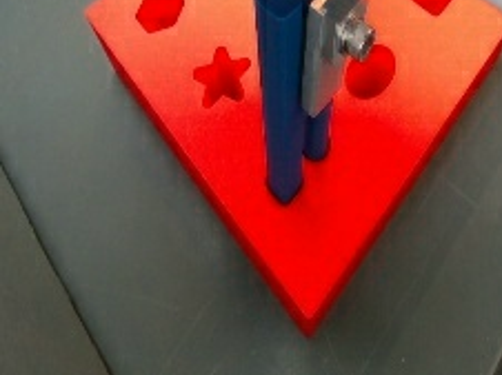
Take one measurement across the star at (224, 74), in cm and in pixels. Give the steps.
Physical size ~ 3.2 cm
Edge pixels: (197, 81), (247, 70)
Size in the image = sqrt((247 - 197)**2 + (81 - 70)**2) = 51 px
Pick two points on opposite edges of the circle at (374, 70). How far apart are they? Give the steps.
Physical size ~ 3.6 cm
Edge pixels: (347, 90), (394, 57)
Size in the image = sqrt((394 - 347)**2 + (90 - 57)**2) = 57 px
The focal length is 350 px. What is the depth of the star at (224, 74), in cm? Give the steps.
Distance from the camera = focal length * physical size / size in the image = 350 * 3.2 / 51 = 22.0 cm
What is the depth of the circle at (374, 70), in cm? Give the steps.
Distance from the camera = focal length * physical size / size in the image = 350 * 3.6 / 57 = 22.1 cm
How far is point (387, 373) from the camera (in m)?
0.20
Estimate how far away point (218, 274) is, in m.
0.22
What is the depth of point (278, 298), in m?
0.21
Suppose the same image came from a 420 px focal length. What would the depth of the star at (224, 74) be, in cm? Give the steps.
Distance from the camera = focal length * physical size / size in the image = 420 * 3.2 / 51 = 26.4 cm
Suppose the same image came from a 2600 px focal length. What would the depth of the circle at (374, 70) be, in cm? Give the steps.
Distance from the camera = focal length * physical size / size in the image = 2600 * 3.6 / 57 = 164.2 cm
